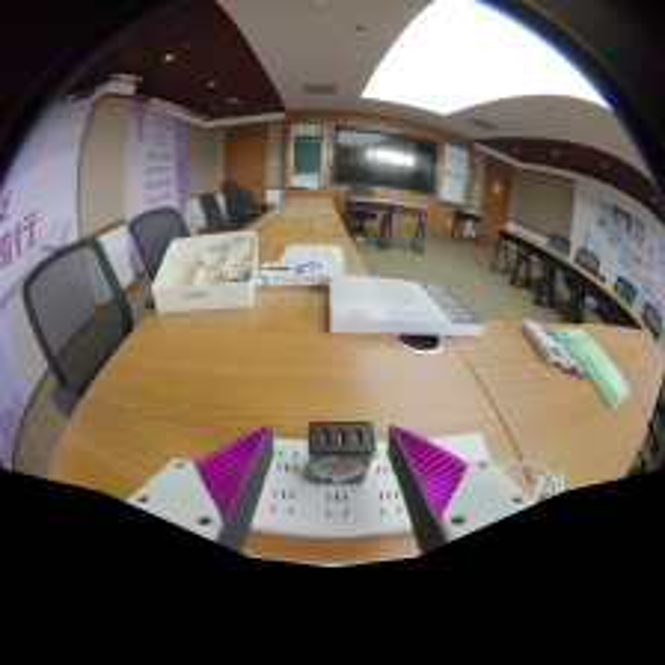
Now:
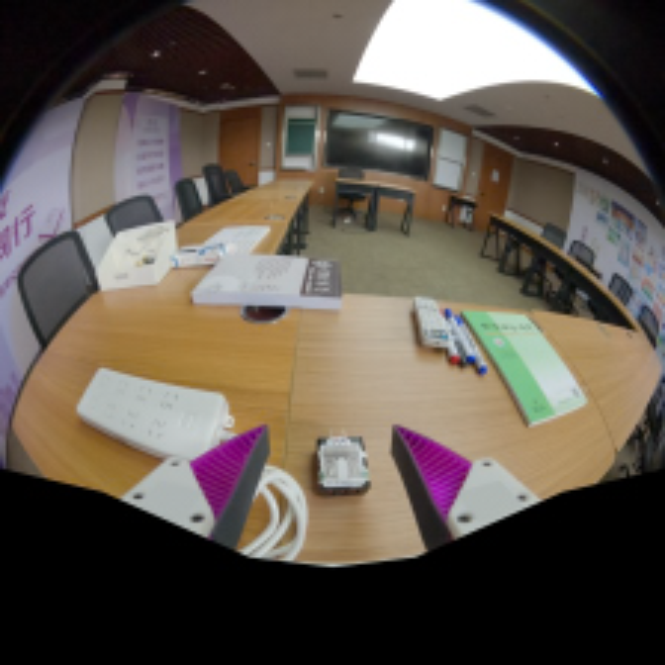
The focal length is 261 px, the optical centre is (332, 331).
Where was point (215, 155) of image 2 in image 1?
[221, 173]
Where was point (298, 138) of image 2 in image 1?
[305, 155]
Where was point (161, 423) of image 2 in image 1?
hidden
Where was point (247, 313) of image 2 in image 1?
[405, 343]
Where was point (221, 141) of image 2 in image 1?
[227, 158]
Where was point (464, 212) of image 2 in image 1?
[469, 226]
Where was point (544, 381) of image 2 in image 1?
[609, 379]
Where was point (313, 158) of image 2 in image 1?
[320, 176]
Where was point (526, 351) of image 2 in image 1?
[595, 358]
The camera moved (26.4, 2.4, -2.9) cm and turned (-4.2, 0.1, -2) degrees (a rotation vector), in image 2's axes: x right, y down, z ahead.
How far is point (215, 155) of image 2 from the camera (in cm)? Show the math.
Match in image 1: (221, 173)
Lens distortion: too large to triangulate
Estimated depth: about 409.4 cm
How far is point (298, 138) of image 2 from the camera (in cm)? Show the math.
Match in image 1: (305, 155)
Lens distortion: too large to triangulate
Estimated depth: about 409.3 cm
